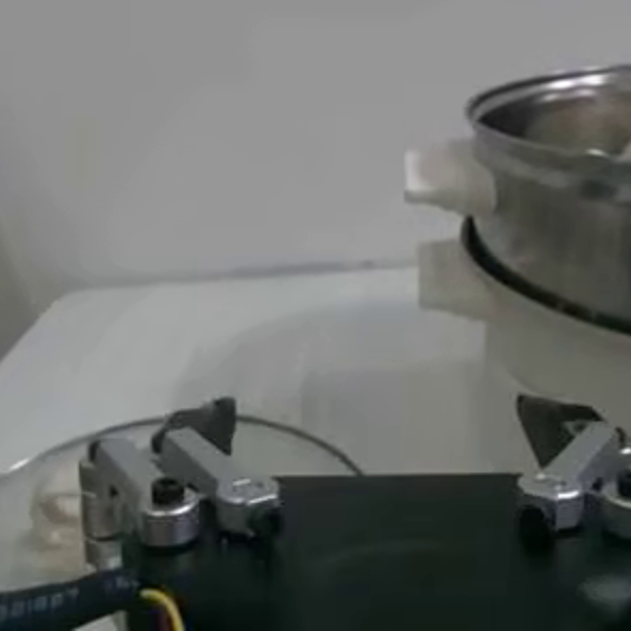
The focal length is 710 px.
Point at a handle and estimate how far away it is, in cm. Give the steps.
Pixel: (448, 180)
Edges: (405, 177), (493, 177)
Size in the image = 493 - 405 = 88 px
True size: about 4.5 cm
Depth = focal length * true size / size in the image = 710 * 4.5 / 88 = 36.3 cm
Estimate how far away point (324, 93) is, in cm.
68.3
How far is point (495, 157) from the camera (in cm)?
33.2
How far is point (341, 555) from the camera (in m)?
0.145
